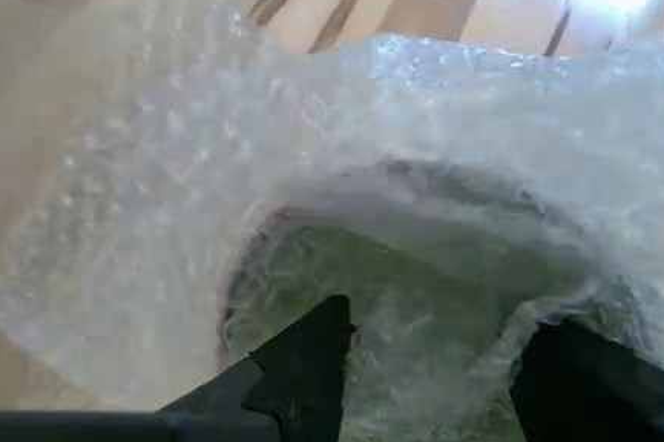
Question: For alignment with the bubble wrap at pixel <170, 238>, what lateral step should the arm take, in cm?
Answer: left: 9.1 centimetres

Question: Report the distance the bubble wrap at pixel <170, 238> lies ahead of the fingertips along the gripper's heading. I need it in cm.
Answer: 9.3 centimetres

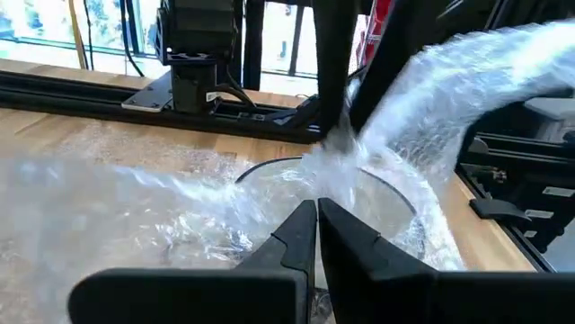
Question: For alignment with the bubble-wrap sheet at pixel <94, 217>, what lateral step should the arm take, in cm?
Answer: left: 17.7 centimetres

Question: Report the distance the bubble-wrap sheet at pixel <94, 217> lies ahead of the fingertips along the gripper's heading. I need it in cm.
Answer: 11.9 centimetres

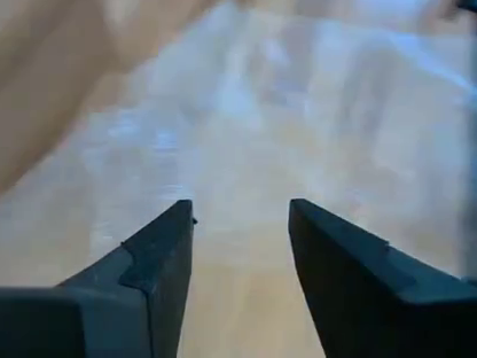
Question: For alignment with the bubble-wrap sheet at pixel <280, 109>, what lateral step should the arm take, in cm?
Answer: right: 7.8 centimetres

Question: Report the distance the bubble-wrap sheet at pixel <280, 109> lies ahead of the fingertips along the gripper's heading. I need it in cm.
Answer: 30.0 centimetres

